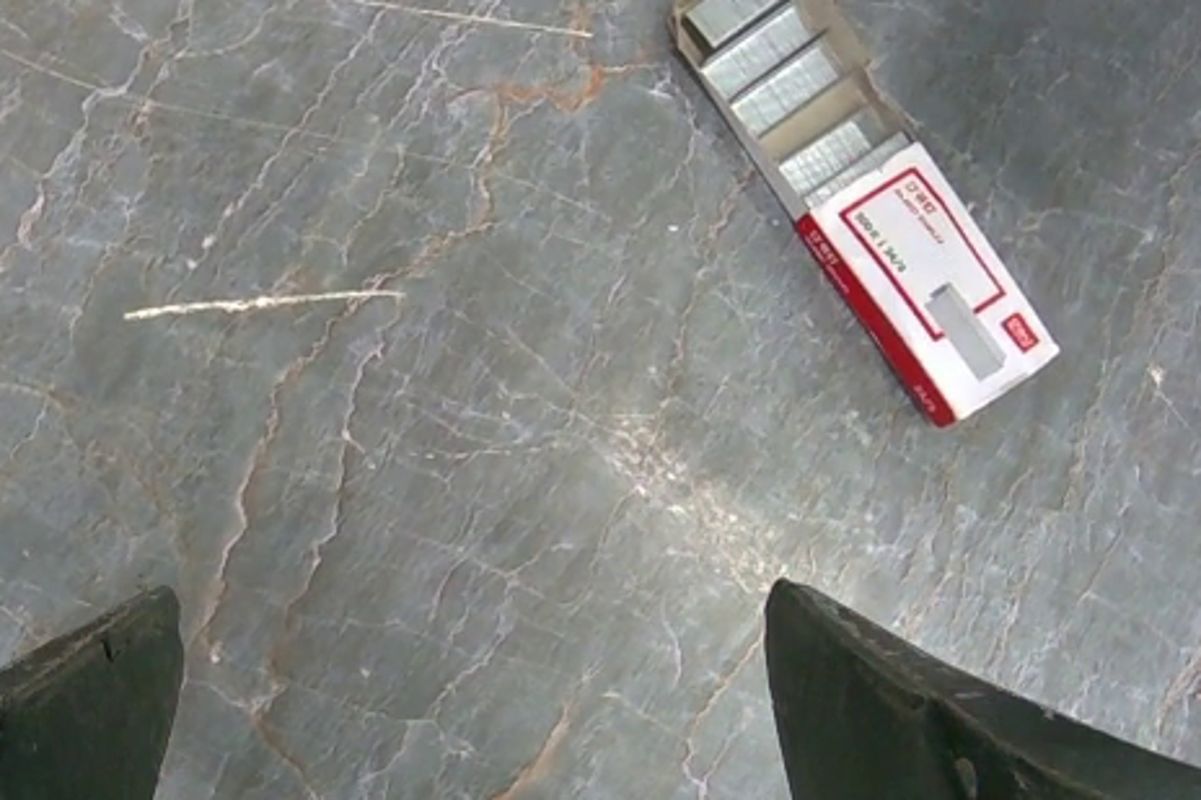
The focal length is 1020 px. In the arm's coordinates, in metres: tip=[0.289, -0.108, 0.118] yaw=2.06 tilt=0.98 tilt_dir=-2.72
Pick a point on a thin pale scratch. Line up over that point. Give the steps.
Thin pale scratch: pixel (317, 299)
Spot straight below the gripper: (430, 606)
Error right in the picture ≈ -0.028 m
Error up in the picture ≈ 0.079 m
Picture right, in the arm's axes = (cos(yaw), sin(yaw)) = (cos(2.06), sin(2.06)) = (-0.470, 0.883)
Picture up, in the arm's axes = (-sin(yaw), cos(yaw)) = (-0.883, -0.470)
Move = error right × picture right + error up × picture up = -0.028 × (-0.470, 0.883) + 0.079 × (-0.883, -0.470) = (-0.057, -0.062) m
Goal = tip + move = (0.289, -0.108) + (-0.057, -0.062) = (0.232, -0.170) m
Distance to move = √((-0.057)² + (-0.062)²) = 0.084 m
Lined up before the move (within 0.02 m)? 0.084 ≥ 0.02, so no
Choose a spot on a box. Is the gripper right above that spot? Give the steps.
Box: pixel (764, 40)
Spot straight below the gripper: (430, 606)
Error right in the picture ≈ 0.092 m
Error up in the picture ≈ 0.154 m
Picture right, in the arm's axes = (cos(yaw), sin(yaw)) = (cos(2.06), sin(2.06)) = (-0.470, 0.883)
Picture up, in the arm's axes = (-sin(yaw), cos(yaw)) = (-0.883, -0.470)
Move = error right × picture right + error up × picture up = 0.092 × (-0.470, 0.883) + 0.154 × (-0.883, -0.470) = (-0.179, 0.009) m
Goal = tip + move = (0.289, -0.108) + (-0.179, 0.009) = (0.110, -0.099) m
Distance to move = √((-0.179)² + 0.009²) = 0.179 m
Lined up (within 0.02 m)? 0.179 ≥ 0.02, so no
